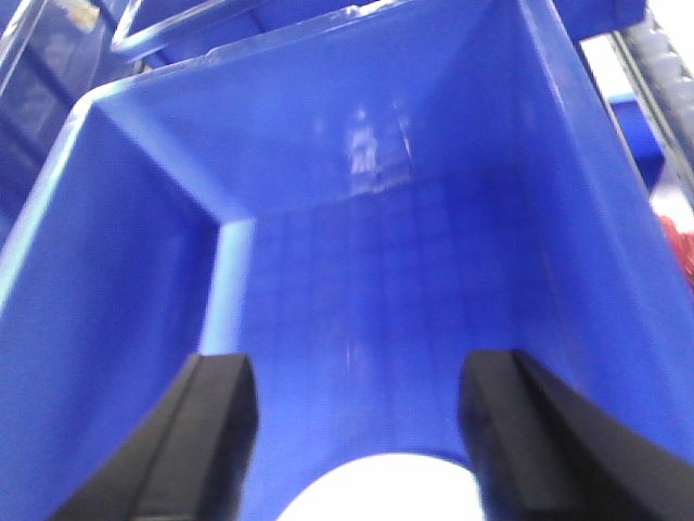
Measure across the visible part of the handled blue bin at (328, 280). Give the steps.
Physical size ≈ 31.2 cm
Endpoints: (293, 26), (353, 459)
Size in pixels = √((353 − 293)² + (459 − 26)²) = 437 px
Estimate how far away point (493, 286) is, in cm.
40.4
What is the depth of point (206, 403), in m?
0.095
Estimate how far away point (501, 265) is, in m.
0.412
